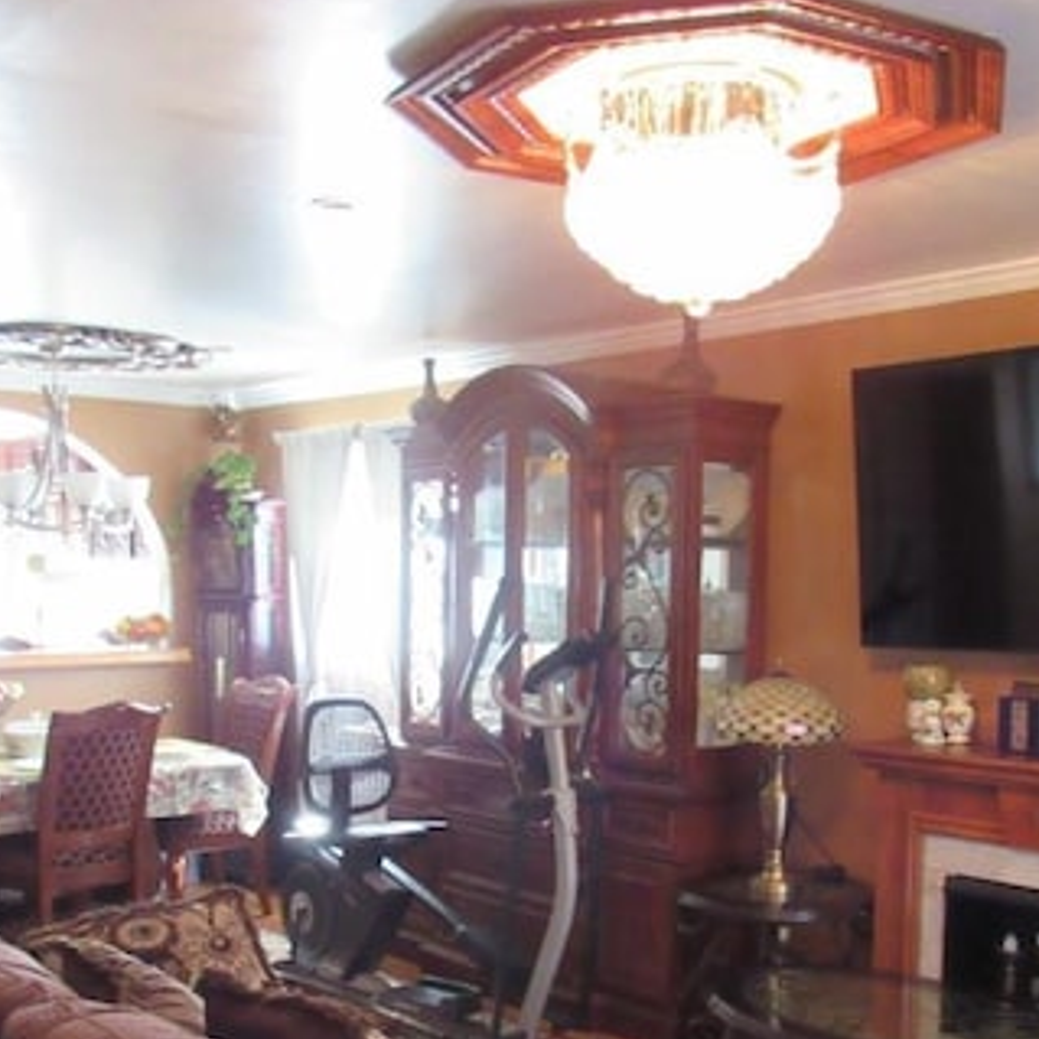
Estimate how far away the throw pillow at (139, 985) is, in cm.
254.1
